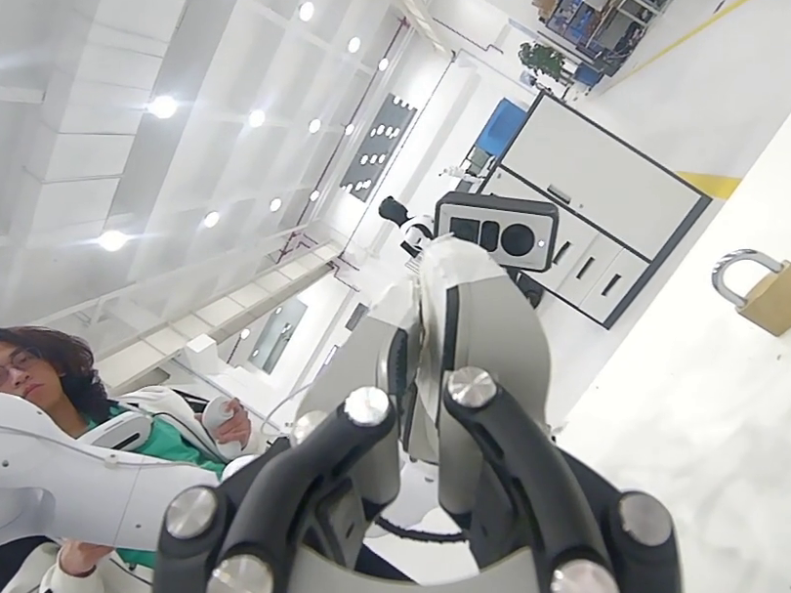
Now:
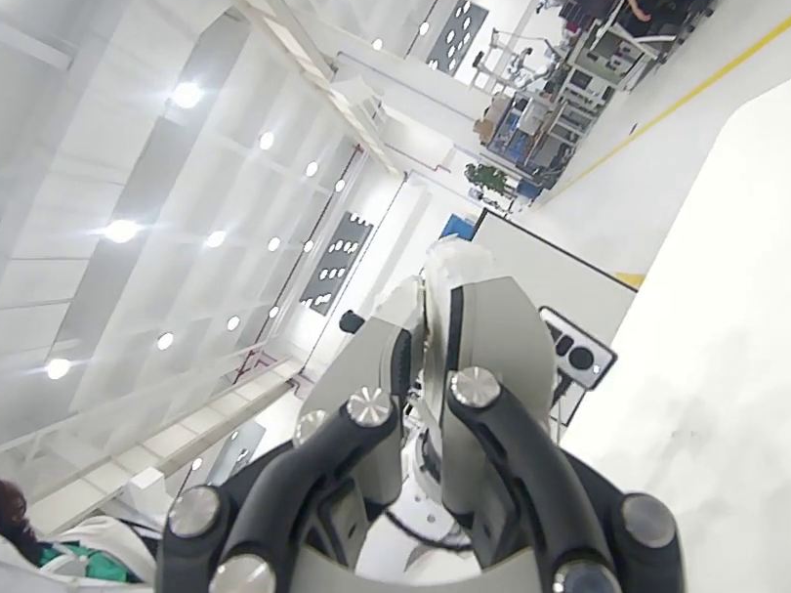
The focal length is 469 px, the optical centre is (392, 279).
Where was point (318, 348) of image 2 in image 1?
[358, 233]
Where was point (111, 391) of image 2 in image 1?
[157, 267]
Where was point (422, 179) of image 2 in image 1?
[471, 59]
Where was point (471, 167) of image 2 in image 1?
[526, 47]
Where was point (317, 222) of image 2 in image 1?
[359, 104]
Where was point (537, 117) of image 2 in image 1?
out of view
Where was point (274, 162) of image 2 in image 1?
[315, 36]
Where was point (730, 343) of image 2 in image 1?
out of view
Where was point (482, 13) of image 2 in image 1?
out of view
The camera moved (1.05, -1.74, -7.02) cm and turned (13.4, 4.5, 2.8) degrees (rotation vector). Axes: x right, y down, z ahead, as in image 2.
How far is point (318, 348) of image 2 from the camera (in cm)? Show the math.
In image 1: (358, 233)
Lens distortion: small
With the camera's turn undone = (358, 233) rotated by (-13.4, -4.5, -2.8) degrees = (321, 346)
Shift in x = 321 - 318 = 3 px, too small to triangulate
Estimated depth ≈ 674.8 cm
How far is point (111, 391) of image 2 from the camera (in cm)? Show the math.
In image 1: (157, 267)
Lens distortion: small
With the camera's turn undone = (157, 267) rotated by (-13.4, -4.5, -2.8) degrees = (104, 394)
Shift in x = 104 - 111 = -7 px, too small to triangulate
Estimated depth ≈ 477.1 cm
